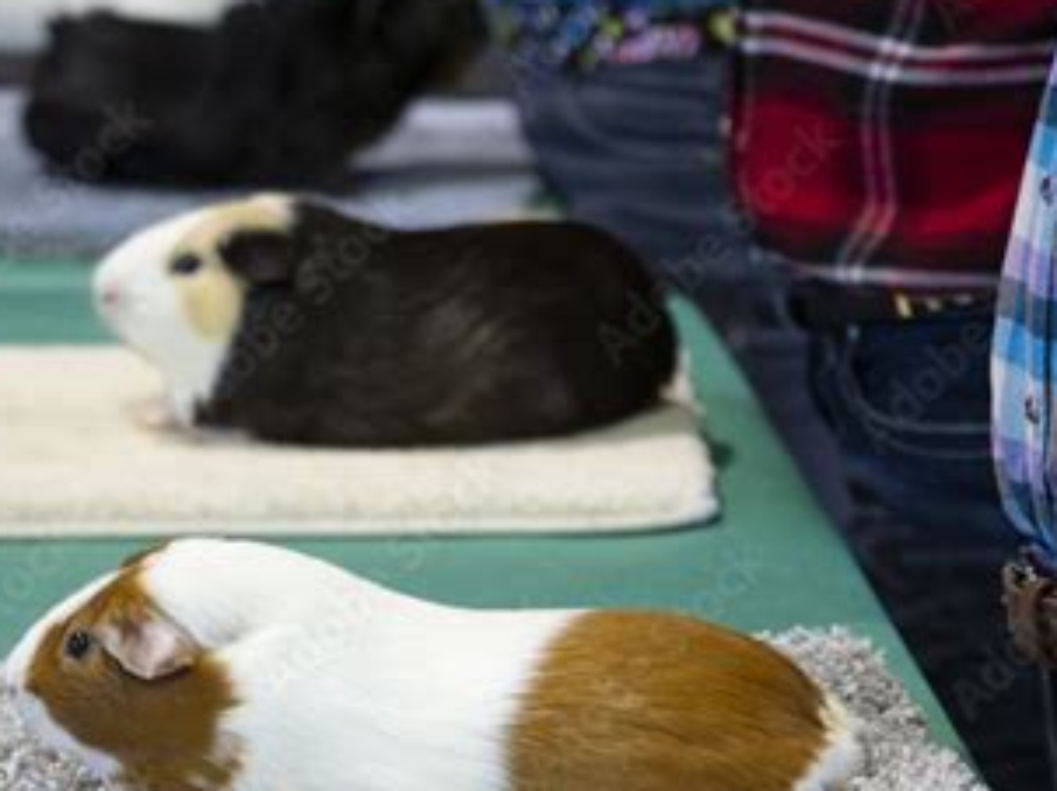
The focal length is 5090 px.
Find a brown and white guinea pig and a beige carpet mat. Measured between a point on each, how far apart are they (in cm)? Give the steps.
Brown and white guinea pig: pixel (411, 694), depth ~ 169.4 cm
Beige carpet mat: pixel (145, 463), depth ~ 218.7 cm
Offset across the image ~ 13.9 cm
Depth offset = 218.7 - 169.4 = 49.3 cm
Distance = sqrt(offset across the image**2 + depth offset**2) = sqrt(13.9**2 + 49.3**2) = 51.2 cm
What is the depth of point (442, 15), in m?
2.736
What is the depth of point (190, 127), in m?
2.721
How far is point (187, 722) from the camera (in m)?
1.694
